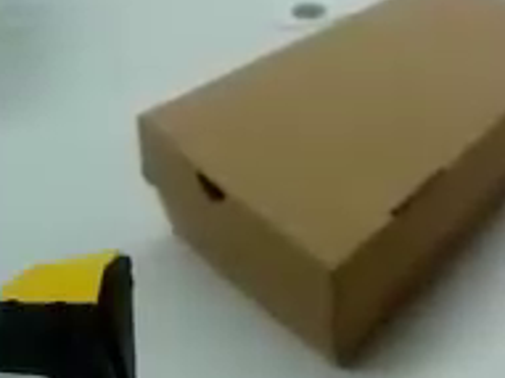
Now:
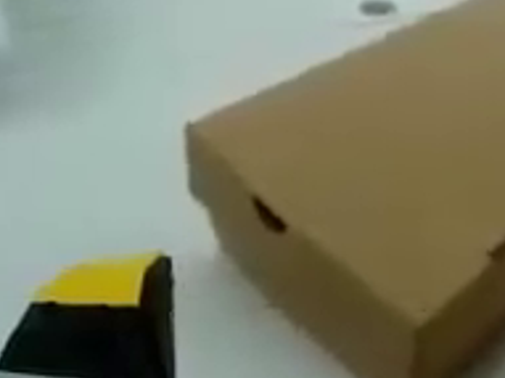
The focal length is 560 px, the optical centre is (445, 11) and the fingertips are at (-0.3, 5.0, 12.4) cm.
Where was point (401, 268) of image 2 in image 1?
[319, 222]
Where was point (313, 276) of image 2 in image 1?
[249, 240]
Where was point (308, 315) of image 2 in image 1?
[249, 282]
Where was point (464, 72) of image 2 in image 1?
[377, 64]
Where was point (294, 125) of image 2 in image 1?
[231, 112]
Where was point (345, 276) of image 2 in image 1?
[274, 232]
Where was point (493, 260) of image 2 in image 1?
[394, 217]
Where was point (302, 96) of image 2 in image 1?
[238, 89]
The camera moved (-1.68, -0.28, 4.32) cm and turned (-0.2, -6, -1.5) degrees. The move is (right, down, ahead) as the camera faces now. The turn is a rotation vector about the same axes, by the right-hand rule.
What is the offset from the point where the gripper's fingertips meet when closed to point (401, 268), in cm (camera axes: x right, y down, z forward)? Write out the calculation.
Same point in image 1: (319, 222)
Lens distortion: noticeable, but triangulation still works here
With the camera's turn undone = (319, 222) rotated by (0.2, 6, 1.5) degrees = (374, 213)
Shift in y = 213 - 268 = -55 px
Pixels from centre = 213 - 11 = 202 px
Depth = (focal length * move down - pixels from centre * move ahead) / shift = (560 * (-0.28) - 202 * 4.32) / (-55) = (-156.8 - 872.64) / (-55) = -1029.44 / (-55) = 18.7 cm
Right of the camera ≈ -1.6 cm
Down from the camera ≈ 9.3 cm
From the fingertips = (right, down, depth) - fingertips = (-1.6, 9.3, 18.7) - (-0.3, 5.0, 12.4) = (-1.3, 4.3, 6.3) cm
If I closed now, would that point be between the fingertips? no
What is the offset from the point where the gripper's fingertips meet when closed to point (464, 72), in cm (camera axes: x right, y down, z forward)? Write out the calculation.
Same point in image 1: (377, 64)
Lens distortion: small
With the camera's turn undone = (377, 64) rotated by (0.2, 6, 1.5) degrees = (435, 61)
Shift in x = 435 - 464 = -29 px
Pixels from centre = 435 - 445 = -10 px
Depth = (focal length * move right - pixels from centre * move ahead) / shift = (560 * (-1.68) - (-10) * 4.32) / (-29) = (-940.8 - (-43.2)) / (-29) = -897.6 / (-29) = 31.0 cm
Right of the camera = (x - centre x) * depth / focal length = (464 - 445) * 31.0 / 560 = 1.1 cm
Down from the camera = (y - centre y) * depth / focal length = (72 - 11) * 31.0 / 560 = 3.4 cm
From the fingertips = (right, down, depth) - fingertips = (1.1, 3.4, 31.0) - (-0.3, 5.0, 12.4) = (1.4, -1.6, 18.6) cm
If I closed now, would that point be between the fingertips? no
